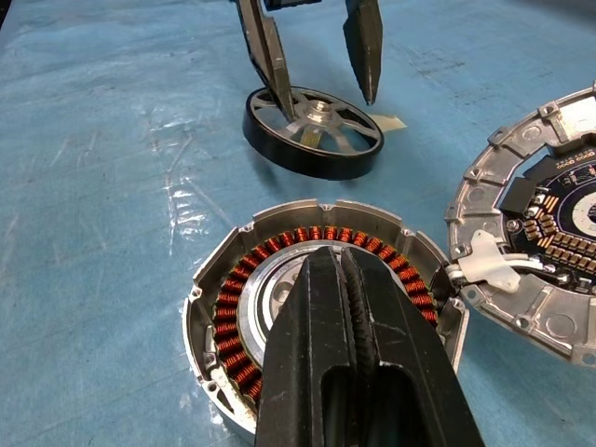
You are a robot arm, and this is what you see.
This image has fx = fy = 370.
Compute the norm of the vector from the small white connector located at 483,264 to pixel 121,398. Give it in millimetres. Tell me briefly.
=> From the small white connector located at 483,264 to pixel 121,398 it is 145 mm.
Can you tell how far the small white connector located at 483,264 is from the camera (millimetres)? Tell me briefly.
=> The distance between the lens and the small white connector located at 483,264 is 122 mm.
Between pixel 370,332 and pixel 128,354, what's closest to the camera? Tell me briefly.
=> Of pixel 128,354 and pixel 370,332, the one nearer the lens is pixel 370,332.
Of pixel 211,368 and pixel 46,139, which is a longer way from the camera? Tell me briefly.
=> Ranking pixel 211,368 and pixel 46,139 by depth, the farther comes out as pixel 46,139.
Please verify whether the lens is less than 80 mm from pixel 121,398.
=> No.
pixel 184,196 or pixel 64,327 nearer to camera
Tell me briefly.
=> Depth-wise, of pixel 184,196 and pixel 64,327, the nearer is pixel 64,327.
